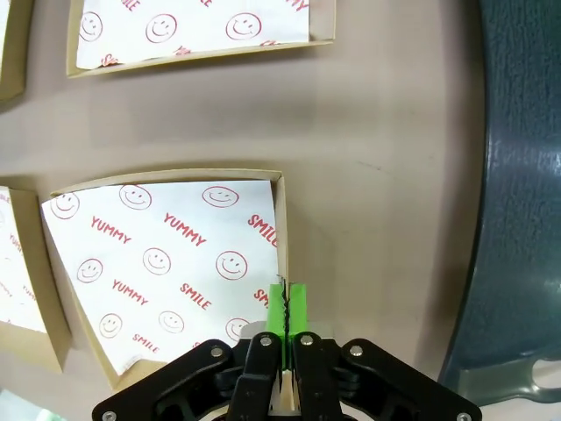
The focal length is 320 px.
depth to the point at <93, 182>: 0.164 metres
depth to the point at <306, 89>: 0.151 metres
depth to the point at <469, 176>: 0.156 metres
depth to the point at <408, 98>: 0.148 metres
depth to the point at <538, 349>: 0.177 metres
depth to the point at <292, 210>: 0.168 metres
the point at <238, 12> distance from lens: 0.138 metres
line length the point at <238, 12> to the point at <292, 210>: 0.109 metres
